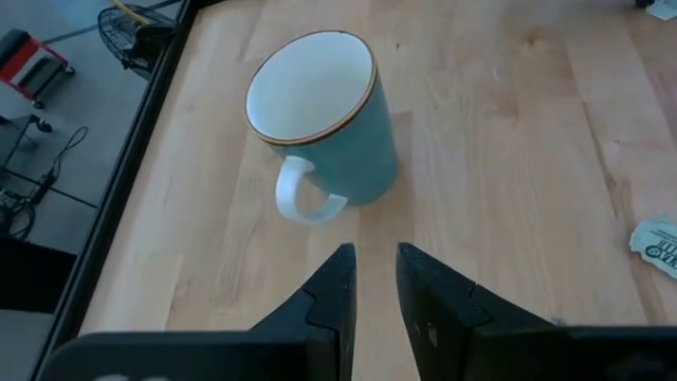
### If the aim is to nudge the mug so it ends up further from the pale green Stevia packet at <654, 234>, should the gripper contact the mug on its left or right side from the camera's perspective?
right

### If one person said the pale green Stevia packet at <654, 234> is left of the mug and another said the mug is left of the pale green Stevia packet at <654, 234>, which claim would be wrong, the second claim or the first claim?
the first claim

